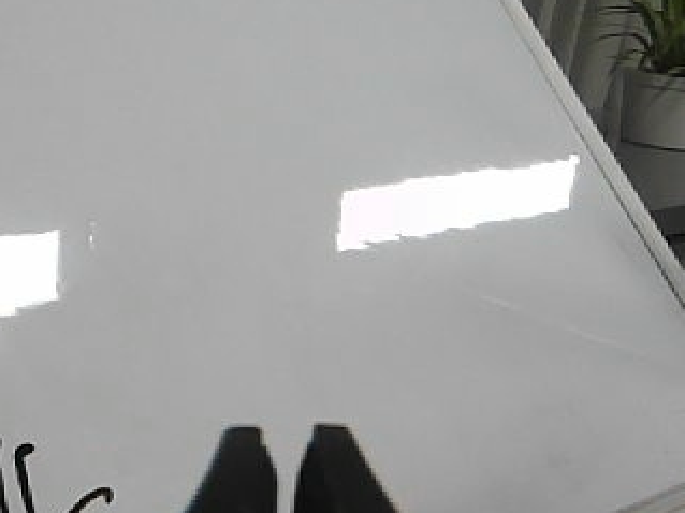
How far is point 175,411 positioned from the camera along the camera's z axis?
408 mm

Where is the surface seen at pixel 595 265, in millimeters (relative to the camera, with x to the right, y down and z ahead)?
(148, 5, 632)

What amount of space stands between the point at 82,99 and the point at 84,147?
2.6 centimetres

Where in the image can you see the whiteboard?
(142, 52)

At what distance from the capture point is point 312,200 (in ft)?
1.68

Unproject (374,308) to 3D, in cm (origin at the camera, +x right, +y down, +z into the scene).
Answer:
(1.5, 2.4, 50.2)

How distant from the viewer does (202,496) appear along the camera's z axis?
9.3 cm

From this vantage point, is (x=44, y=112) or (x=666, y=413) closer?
(x=44, y=112)

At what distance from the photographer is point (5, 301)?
0.39 metres

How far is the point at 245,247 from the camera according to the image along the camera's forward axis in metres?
0.47

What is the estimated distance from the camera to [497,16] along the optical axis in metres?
0.71

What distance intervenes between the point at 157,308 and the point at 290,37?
20.3 centimetres

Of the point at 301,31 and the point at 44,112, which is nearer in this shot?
the point at 44,112

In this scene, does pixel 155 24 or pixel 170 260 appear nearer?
pixel 170 260

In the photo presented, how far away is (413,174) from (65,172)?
20.8cm

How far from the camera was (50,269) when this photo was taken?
40.5cm

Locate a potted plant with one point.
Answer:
(677, 52)

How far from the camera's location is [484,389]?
51.9 centimetres

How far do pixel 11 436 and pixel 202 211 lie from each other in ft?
0.46
